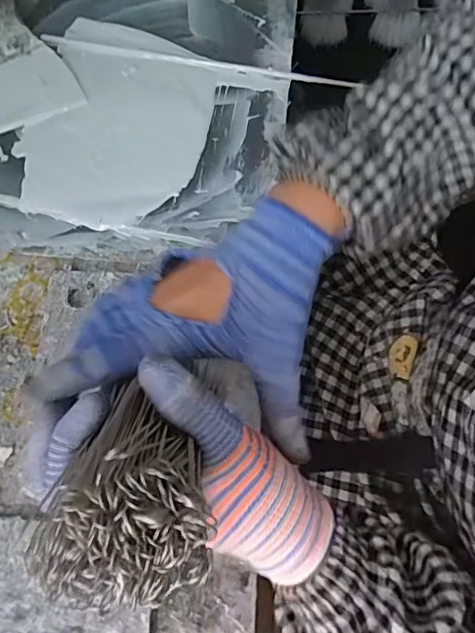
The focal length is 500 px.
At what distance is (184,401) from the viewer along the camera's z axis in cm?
22.8

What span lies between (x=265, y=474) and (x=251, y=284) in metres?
0.10

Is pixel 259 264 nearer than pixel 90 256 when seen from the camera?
Yes

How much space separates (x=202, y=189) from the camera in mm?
453

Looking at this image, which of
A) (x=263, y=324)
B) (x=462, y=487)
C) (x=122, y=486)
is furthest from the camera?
(x=462, y=487)

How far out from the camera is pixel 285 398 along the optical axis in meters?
0.29

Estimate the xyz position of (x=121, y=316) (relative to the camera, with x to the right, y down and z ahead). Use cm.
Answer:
(-6.8, 0.0, 29.0)

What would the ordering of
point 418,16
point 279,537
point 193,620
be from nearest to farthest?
point 279,537, point 193,620, point 418,16

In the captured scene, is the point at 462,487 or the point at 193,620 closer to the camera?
the point at 462,487

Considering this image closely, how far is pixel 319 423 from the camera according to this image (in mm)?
498

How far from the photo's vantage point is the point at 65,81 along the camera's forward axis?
470 mm

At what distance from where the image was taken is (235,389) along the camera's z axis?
340 mm

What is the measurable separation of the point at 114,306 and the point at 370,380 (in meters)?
0.28

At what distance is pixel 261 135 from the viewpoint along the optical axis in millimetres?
467

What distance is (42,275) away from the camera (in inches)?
17.43

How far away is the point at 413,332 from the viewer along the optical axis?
18.15 inches

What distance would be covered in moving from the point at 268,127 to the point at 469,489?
1.119 feet

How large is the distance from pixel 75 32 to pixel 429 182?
391 mm

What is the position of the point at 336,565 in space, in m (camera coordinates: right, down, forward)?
(0.048, 0.122, 0.258)

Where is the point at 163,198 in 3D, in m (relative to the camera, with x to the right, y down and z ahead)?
(-0.069, -0.110, 0.453)

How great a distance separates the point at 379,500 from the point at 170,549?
30.7cm

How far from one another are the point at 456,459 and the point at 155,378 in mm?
210

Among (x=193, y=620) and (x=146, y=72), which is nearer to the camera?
(x=193, y=620)
